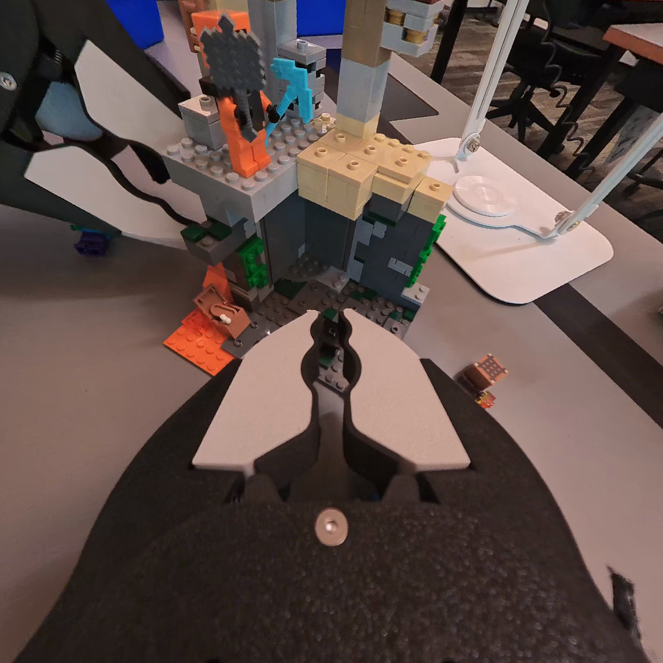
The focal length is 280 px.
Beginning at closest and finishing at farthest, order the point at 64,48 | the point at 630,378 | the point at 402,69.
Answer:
the point at 64,48, the point at 630,378, the point at 402,69

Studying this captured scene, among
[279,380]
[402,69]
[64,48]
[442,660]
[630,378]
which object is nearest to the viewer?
[442,660]

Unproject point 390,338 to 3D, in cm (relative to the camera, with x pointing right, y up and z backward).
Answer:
(2.2, -0.3, -10.5)

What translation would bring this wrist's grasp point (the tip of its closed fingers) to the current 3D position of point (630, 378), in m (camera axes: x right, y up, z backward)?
(0.210, -0.042, -0.052)

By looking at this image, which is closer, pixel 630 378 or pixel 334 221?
pixel 334 221

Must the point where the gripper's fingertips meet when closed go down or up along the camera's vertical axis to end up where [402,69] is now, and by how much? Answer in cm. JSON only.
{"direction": "up", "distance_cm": 42.5}

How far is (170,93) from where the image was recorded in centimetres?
13.2

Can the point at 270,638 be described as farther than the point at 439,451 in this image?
No

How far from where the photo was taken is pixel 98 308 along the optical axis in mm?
185

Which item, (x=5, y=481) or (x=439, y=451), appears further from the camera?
(x=5, y=481)

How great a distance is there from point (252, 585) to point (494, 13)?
6067 mm

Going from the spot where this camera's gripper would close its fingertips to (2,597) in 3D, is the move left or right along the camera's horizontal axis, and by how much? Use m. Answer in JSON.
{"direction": "left", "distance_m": 0.134}

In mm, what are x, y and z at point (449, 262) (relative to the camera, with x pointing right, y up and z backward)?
(102, 60, -240)

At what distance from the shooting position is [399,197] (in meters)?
0.128

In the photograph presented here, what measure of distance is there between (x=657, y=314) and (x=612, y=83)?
4.090 m

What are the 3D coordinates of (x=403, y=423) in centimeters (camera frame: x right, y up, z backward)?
(1.9, -2.4, -7.3)

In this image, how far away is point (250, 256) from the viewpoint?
148 millimetres

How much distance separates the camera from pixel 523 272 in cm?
23.7

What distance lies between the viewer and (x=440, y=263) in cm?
23.8

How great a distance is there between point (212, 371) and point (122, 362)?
55 mm

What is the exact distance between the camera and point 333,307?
7.70 inches

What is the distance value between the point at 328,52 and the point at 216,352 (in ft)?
1.888

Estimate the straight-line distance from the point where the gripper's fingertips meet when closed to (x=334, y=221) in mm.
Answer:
65

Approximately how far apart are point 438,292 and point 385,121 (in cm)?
28.3

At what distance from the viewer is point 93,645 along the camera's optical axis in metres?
0.038

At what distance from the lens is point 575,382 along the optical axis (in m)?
0.191

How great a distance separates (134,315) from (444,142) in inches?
15.03
